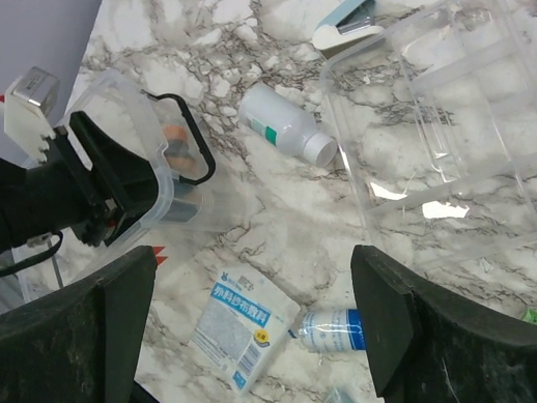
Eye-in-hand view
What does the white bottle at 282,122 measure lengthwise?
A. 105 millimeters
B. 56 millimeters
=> A
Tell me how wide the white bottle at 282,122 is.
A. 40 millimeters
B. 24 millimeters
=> A
